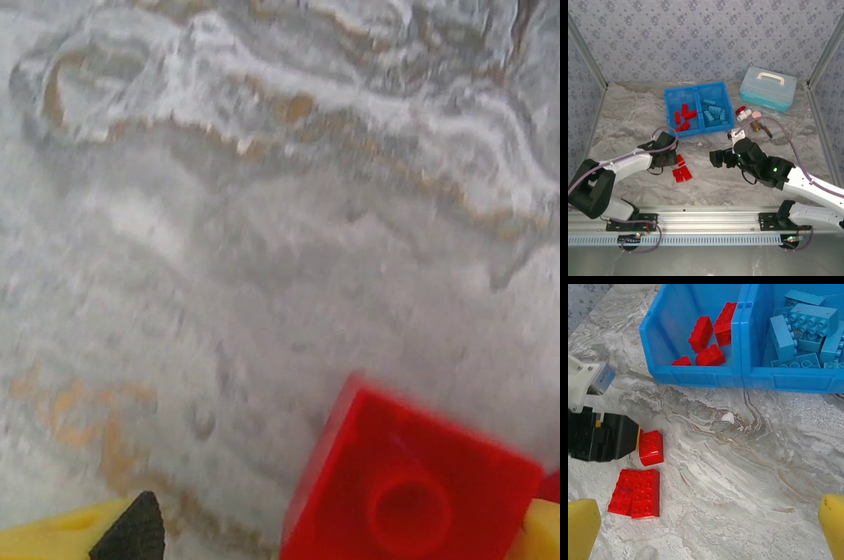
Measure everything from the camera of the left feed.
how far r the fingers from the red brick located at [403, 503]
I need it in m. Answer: 0.017m
